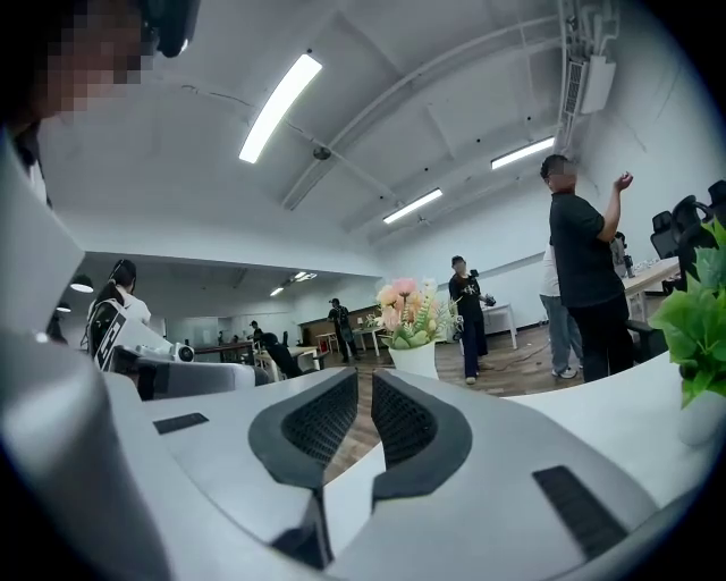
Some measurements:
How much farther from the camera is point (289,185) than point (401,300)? 2.52 metres
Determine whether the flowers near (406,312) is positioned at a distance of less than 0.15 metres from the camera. nope
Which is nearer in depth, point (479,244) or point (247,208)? point (247,208)
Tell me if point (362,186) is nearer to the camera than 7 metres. yep
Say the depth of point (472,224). 3.58 metres
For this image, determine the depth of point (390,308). 0.30 metres
